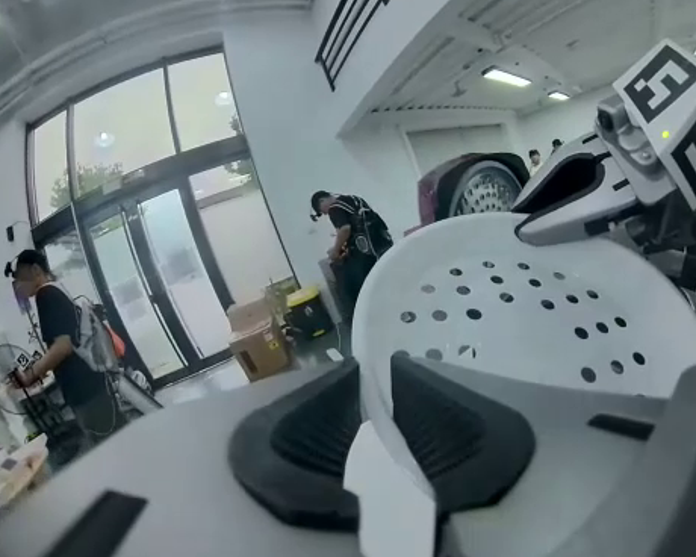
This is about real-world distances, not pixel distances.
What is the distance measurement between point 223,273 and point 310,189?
5.245ft

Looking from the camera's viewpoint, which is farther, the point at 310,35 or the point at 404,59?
the point at 310,35

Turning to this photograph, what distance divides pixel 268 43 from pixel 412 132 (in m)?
2.702

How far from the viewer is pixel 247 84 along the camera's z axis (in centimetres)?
233.9

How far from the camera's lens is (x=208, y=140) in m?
2.503

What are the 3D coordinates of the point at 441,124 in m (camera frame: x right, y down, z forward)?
(1.695, -2.812, 3.414)

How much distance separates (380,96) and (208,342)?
3760 millimetres

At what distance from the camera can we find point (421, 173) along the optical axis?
3404 millimetres

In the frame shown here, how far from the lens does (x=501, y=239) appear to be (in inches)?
7.21

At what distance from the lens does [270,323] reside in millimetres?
2383

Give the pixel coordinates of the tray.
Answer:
(531, 303)

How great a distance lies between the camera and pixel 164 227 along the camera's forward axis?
8.279 feet

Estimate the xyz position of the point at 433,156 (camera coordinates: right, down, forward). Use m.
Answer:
(1.492, -2.126, 3.477)

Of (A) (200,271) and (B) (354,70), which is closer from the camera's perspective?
(B) (354,70)

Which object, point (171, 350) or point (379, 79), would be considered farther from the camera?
point (171, 350)

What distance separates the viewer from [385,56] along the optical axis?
1.450 meters

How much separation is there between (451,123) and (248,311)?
4647 millimetres

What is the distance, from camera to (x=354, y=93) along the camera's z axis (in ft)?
6.820
